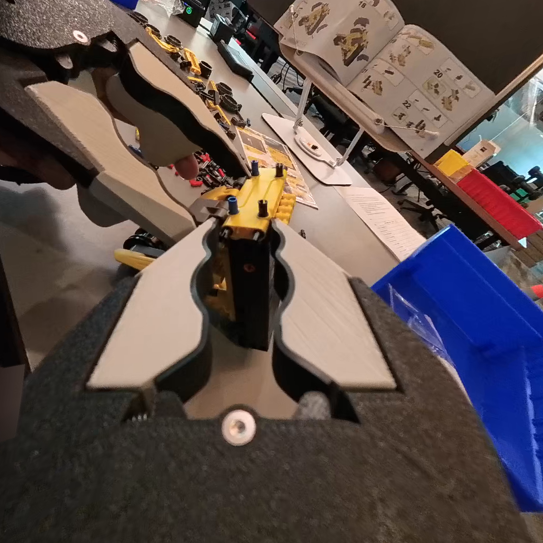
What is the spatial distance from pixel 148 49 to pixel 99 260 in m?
0.14

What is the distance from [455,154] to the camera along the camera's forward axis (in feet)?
5.06

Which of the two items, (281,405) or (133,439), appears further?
(281,405)

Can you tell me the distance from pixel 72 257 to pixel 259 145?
1.308ft

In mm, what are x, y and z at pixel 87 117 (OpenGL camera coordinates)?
(-80, 66, -110)

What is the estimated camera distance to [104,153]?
112 mm

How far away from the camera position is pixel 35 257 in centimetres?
17.3

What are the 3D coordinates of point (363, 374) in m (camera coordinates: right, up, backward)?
(0.020, -0.023, -0.070)

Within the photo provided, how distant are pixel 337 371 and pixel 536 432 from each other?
37.1cm

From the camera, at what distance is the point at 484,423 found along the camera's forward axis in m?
0.37

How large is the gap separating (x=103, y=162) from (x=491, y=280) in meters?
0.55

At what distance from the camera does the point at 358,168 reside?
12.302 ft

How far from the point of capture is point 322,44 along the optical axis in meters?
0.45

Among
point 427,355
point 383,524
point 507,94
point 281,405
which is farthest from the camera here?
point 507,94

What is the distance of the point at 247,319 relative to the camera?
0.651ft

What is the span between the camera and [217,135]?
6.50 inches

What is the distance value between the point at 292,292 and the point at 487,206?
1.83 meters

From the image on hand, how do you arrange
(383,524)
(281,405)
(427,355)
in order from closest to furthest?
(383,524)
(427,355)
(281,405)

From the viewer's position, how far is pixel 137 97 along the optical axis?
0.484 feet

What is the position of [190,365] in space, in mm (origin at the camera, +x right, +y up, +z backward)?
(-20, -22, -69)

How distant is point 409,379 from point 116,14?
20.9 centimetres

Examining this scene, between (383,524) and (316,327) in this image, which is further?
(316,327)

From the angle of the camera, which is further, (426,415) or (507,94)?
(507,94)
